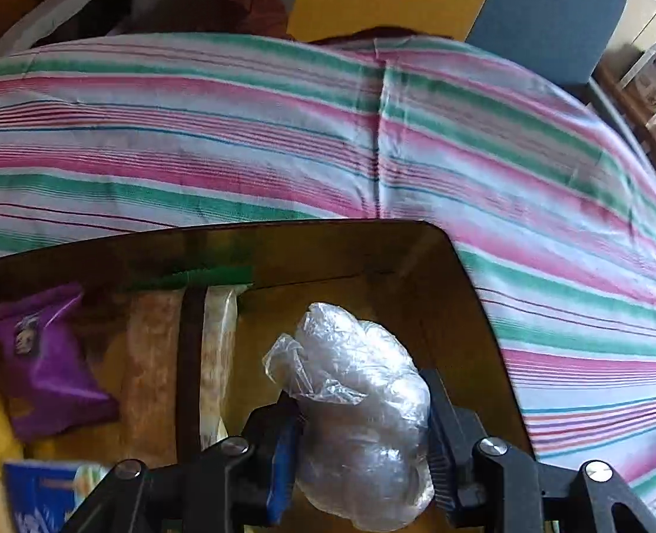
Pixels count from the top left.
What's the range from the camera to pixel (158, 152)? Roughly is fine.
8 in.

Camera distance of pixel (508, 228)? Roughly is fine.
10 in.

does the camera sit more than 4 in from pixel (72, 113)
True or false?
True.

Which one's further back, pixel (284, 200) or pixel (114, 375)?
Pixel (284, 200).

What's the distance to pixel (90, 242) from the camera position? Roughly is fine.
5 in.

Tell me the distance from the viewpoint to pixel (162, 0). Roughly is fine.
23 in.

